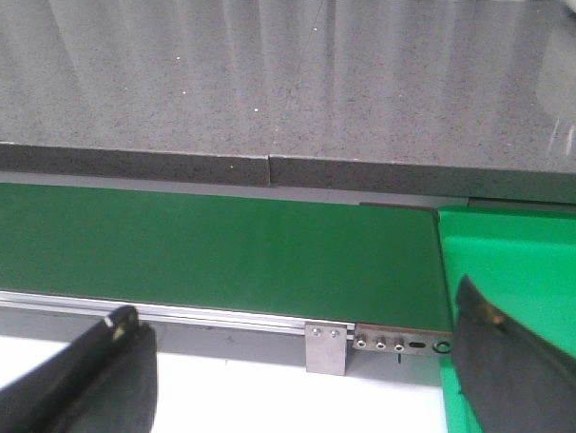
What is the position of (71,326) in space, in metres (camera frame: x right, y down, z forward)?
(-0.211, 0.108, 0.465)

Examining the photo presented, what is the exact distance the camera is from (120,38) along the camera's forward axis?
2.757ft

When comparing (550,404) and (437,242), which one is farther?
(437,242)

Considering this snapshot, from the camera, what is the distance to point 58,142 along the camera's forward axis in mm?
557

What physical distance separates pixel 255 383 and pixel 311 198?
0.223 metres

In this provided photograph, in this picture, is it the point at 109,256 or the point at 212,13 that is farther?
the point at 212,13

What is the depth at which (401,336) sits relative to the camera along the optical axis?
0.365 m

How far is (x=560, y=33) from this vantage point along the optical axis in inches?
31.46

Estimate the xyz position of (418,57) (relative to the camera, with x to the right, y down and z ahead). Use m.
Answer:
(0.205, -0.249, 0.733)

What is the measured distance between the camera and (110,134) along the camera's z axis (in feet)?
1.861

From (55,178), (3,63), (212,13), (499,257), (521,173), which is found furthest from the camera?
(212,13)

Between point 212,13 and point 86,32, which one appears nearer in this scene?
point 86,32

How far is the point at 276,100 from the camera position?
628 millimetres

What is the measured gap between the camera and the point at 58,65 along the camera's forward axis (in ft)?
2.457

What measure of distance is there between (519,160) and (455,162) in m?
0.066

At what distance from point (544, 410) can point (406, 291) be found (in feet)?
1.062

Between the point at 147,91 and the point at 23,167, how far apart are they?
0.627 ft

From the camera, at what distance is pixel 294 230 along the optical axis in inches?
17.96

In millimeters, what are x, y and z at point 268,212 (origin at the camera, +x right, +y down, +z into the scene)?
(-20, -4, 477)

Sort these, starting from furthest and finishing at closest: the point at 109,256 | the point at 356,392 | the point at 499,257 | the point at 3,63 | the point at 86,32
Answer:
the point at 86,32 → the point at 3,63 → the point at 499,257 → the point at 109,256 → the point at 356,392

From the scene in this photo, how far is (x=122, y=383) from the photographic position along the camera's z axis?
10.0cm

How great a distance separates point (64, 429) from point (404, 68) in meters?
0.709

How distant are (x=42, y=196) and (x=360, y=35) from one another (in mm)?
583
